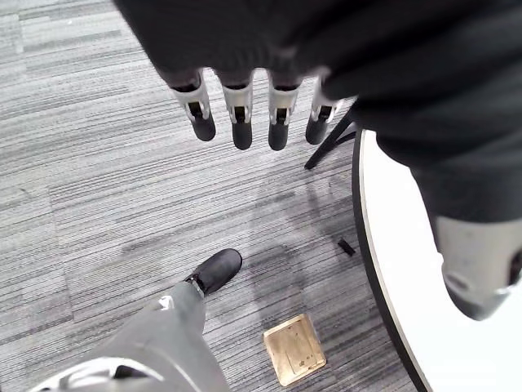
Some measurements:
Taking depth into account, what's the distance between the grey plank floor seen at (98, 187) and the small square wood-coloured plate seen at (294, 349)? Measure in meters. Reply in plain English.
A string stretched from the grey plank floor seen at (98, 187) to the small square wood-coloured plate seen at (294, 349) would measure 0.562 m.

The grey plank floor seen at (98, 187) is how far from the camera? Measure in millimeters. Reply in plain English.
The camera sees the grey plank floor seen at (98, 187) at a depth of 561 mm.

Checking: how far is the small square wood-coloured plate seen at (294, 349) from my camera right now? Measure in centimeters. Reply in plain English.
The z-distance from the camera to the small square wood-coloured plate seen at (294, 349) is 52.3 cm.

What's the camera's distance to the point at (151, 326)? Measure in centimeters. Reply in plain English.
The distance from the camera to the point at (151, 326) is 21.1 cm.

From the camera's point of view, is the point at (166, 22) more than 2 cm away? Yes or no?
yes

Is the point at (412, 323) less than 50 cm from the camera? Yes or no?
yes

